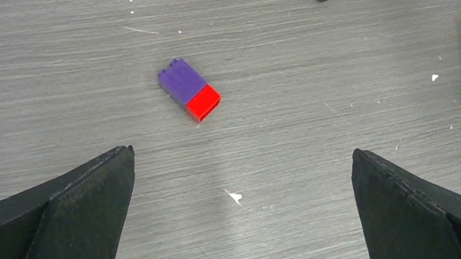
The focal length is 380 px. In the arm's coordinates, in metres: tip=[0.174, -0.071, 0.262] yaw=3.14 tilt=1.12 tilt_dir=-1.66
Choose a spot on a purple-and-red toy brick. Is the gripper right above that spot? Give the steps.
Purple-and-red toy brick: at (184, 84)
Spot straight below the gripper: (205, 183)
Gap right in the picture ≈ -0.025 m
Gap up in the picture ≈ 0.095 m
Picture right, in the arm's axes = (cos(yaw), sin(yaw)) = (cos(3.14), sin(3.14)) = (-1.000, 0.002)
Picture up, in the arm's axes = (-sin(yaw), cos(yaw)) = (-0.002, -1.000)
Move = gap right × picture right + gap up × picture up = -0.025 × (-1.000, 0.002) + 0.095 × (-0.002, -1.000) = (0.025, -0.095) m
Target = tip + move = (0.174, -0.071) + (0.025, -0.095) = (0.199, -0.166) m
Distance to move = √(0.025² + (-0.095)²) = 0.098 m
Lined up (within 0.02 m)? 0.098 ≥ 0.02, so no
